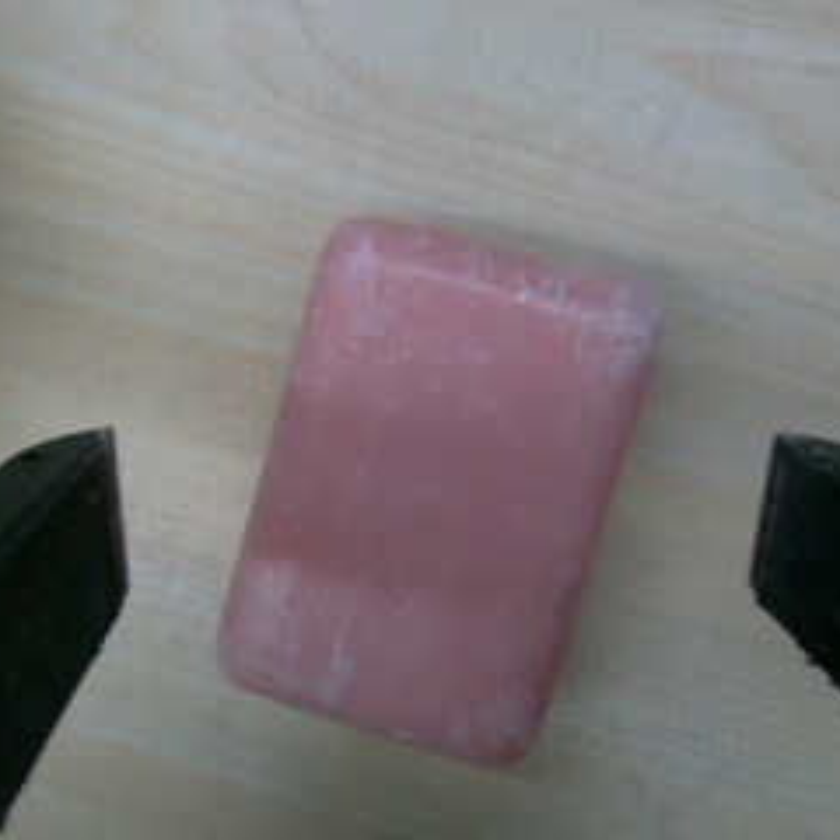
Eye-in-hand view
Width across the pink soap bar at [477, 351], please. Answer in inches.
1.9 in
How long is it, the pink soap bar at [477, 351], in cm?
7.3 cm
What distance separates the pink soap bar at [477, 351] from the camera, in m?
0.110 m
